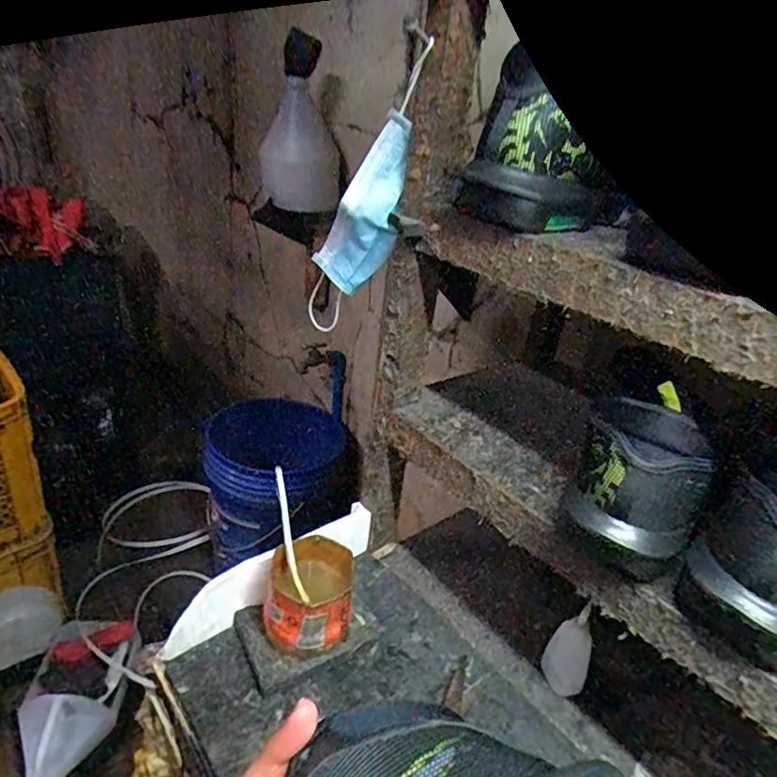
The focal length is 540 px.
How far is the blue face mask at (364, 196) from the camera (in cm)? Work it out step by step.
Endpoints: (433, 36), (312, 324)
Real span ~ 28.3 cm
Apparent span = sqrt((433 - 312)**2 + (324 - 36)**2) = 312 px
Depth = focal length * real span / apparent span = 540 * 28.3 / 312 = 49.0 cm
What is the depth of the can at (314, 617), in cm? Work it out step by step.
Endpoints: (308, 535), (308, 656)
Real span ~ 11.4 cm
Apparent span = 656 - 535 = 121 px
Depth = focal length * real span / apparent span = 540 * 11.4 / 121 = 50.9 cm
